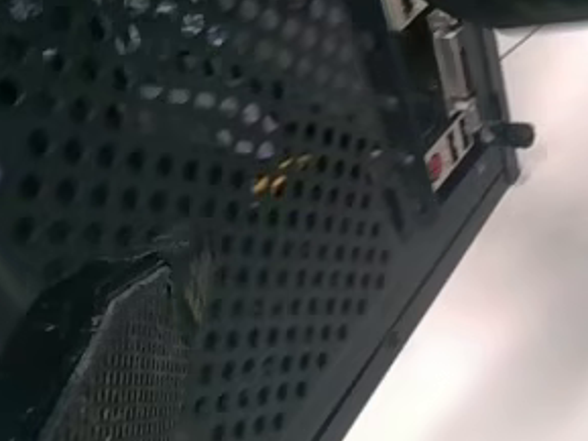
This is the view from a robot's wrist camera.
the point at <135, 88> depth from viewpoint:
17 cm
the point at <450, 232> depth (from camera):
28 cm
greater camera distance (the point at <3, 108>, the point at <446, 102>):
the point at <446, 102>
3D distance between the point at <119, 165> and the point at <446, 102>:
13 cm
